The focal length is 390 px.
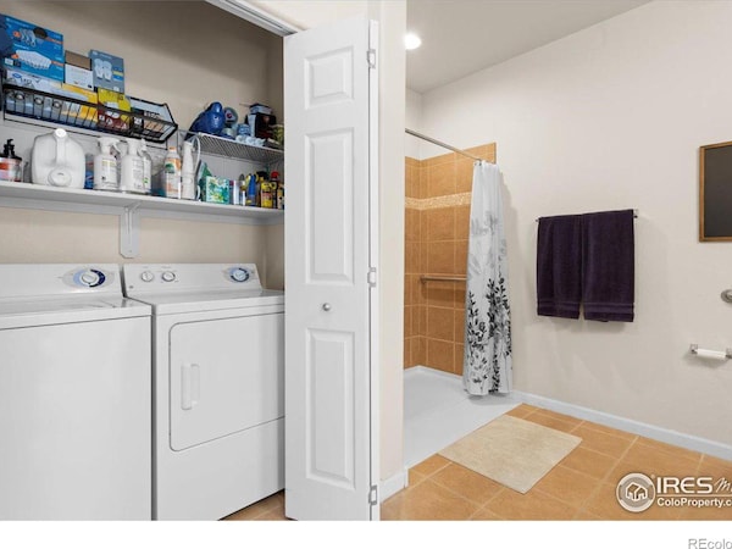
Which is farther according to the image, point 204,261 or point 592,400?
point 592,400

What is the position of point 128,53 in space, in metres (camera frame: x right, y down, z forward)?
(-1.10, -1.03, 1.84)

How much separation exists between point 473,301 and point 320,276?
5.41 ft

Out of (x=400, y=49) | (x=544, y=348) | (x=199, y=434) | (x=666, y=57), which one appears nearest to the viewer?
(x=199, y=434)

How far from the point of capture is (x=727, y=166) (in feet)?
6.43

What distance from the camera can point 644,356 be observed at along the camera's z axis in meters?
2.28

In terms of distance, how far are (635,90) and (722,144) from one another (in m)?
0.57

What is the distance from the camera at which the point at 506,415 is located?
261cm

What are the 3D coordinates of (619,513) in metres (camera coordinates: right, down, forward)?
(1.04, 0.98, 1.58)

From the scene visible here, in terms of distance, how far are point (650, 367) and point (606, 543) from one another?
1412 mm

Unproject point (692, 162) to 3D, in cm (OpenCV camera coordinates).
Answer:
(178, -61, 208)

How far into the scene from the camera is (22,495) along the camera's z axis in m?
1.17

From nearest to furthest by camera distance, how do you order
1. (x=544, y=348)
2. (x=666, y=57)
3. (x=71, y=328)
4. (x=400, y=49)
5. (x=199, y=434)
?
1. (x=71, y=328)
2. (x=199, y=434)
3. (x=400, y=49)
4. (x=666, y=57)
5. (x=544, y=348)

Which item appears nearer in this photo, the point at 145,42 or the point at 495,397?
the point at 145,42

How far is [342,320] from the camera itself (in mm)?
1479

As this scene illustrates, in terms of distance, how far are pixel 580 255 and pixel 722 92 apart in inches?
42.3

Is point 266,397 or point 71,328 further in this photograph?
point 266,397

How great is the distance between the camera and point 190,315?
1485mm

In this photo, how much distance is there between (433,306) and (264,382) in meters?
2.15

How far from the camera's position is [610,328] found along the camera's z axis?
2.42 meters

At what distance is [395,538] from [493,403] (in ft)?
5.88

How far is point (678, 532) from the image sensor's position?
1.28 metres

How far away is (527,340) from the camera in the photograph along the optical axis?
9.33 feet
